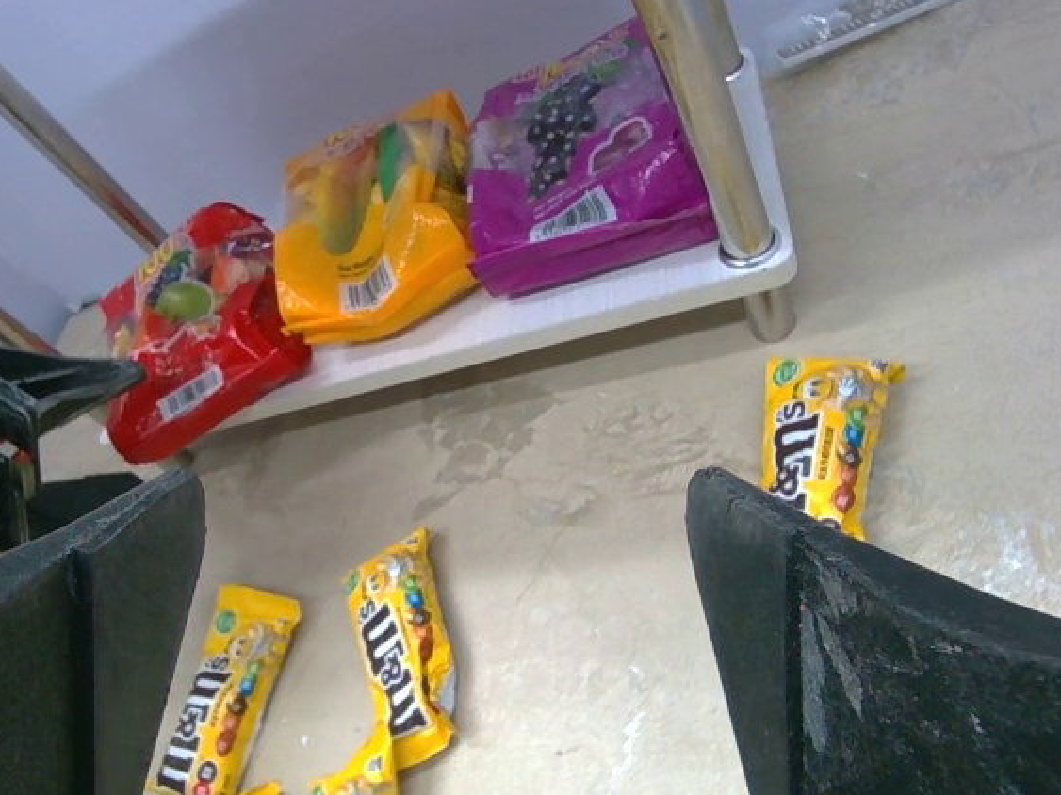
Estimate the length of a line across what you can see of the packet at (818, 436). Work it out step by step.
Physical size ≈ 5.1 cm
Edge pixels: (763, 423), (873, 450)
Size in the image = √((873 - 763)² + (450 - 423)²) = 113 px
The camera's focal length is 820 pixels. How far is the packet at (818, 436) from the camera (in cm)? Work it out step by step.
Distance = focal length × physical size / size in the image = 820 × 5.1 / 113 = 37.0 cm
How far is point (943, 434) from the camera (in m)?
0.380
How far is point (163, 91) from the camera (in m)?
0.731
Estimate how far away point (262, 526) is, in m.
0.573
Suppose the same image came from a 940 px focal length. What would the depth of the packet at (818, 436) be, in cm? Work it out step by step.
Distance = focal length × physical size / size in the image = 940 × 5.1 / 113 = 42.4 cm
